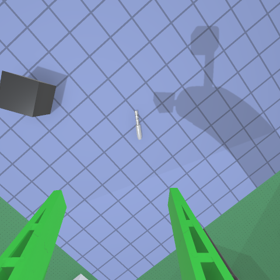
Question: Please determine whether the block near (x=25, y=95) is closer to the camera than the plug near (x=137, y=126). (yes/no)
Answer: yes

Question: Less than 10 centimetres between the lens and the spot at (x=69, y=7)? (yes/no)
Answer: no

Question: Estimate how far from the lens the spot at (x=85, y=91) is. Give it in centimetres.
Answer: Approximately 35.9 centimetres.

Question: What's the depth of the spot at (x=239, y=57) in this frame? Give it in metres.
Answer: I'd say 0.378 metres.

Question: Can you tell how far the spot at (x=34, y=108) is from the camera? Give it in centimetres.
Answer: It's roughly 28.3 centimetres from the lens.

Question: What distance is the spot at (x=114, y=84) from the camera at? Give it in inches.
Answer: Somewhere near 14.3 inches.

